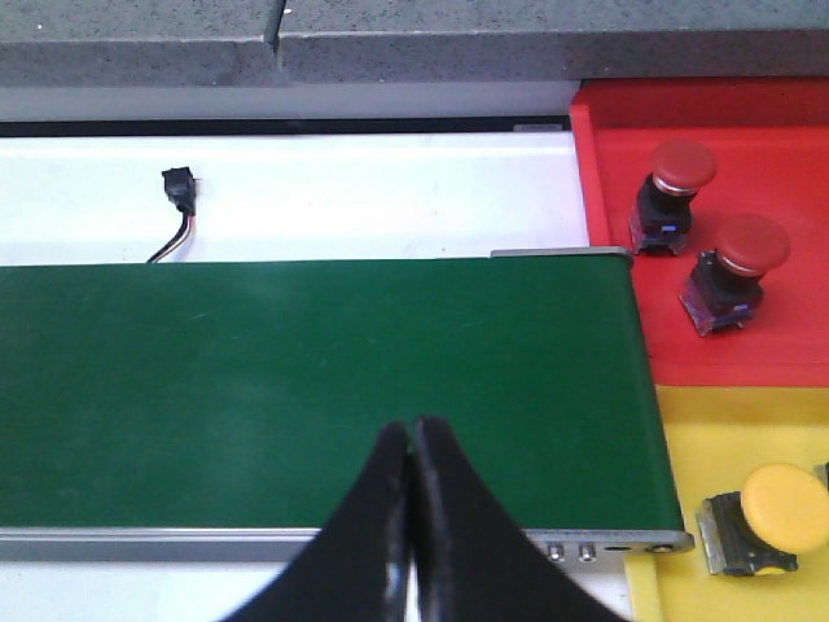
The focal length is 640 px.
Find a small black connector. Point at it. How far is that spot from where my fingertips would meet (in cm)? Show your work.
Where the fingertips would meet: pixel (426, 471), depth ≈ 11.7 cm
Small black connector: pixel (179, 184), depth ≈ 47.8 cm
Ahead = object depth − fingertip depth = 47.8 − 11.7 = 36.1 cm
Right of the fingertips ≈ -17.5 cm
Down from the fingertips ≈ -11.5 cm
Straight-line distance = √(ahead² + right² + down²) = √(36.1² + (-17.5)² + (-11.5)²) = 41.7 cm
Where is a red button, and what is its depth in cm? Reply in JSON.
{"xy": [683, 162], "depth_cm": 37.8}
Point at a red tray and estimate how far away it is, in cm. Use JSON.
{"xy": [764, 128], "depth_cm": 49.0}
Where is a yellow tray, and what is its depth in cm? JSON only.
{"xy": [723, 433], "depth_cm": 36.6}
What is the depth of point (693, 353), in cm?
39.3
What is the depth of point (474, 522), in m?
0.079
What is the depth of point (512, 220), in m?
0.463
